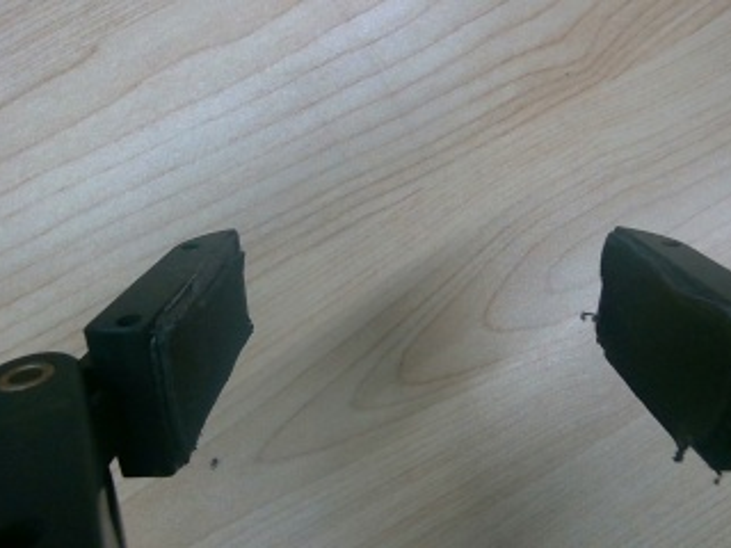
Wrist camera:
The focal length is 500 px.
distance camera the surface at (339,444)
14 centimetres.
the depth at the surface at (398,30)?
15 centimetres.
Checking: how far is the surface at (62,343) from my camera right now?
15 centimetres.
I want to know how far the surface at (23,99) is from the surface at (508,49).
15 centimetres.
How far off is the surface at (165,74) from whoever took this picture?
15 centimetres.
